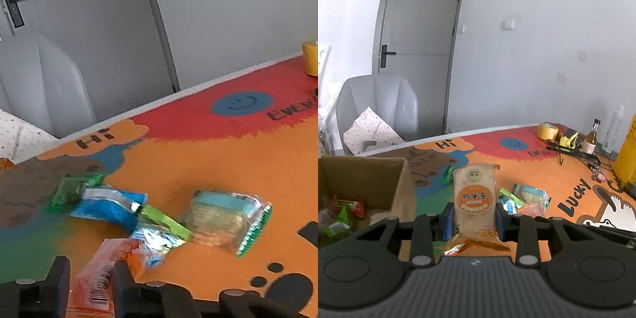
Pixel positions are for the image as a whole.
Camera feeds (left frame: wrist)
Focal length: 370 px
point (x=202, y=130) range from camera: 47 centimetres
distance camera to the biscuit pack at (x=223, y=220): 27 centimetres
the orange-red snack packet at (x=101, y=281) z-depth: 13 centimetres
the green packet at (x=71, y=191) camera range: 35 centimetres
